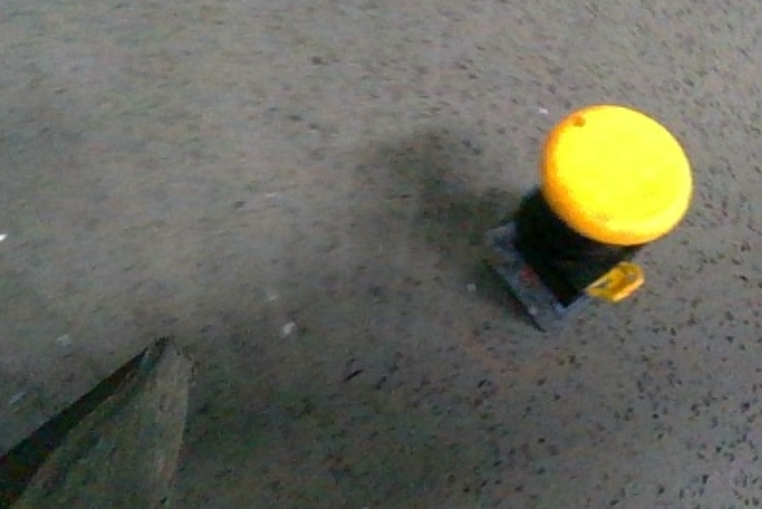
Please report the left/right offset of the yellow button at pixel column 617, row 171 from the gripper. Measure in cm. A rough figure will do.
4cm right
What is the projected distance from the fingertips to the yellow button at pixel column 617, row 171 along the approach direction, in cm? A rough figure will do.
approximately 8cm
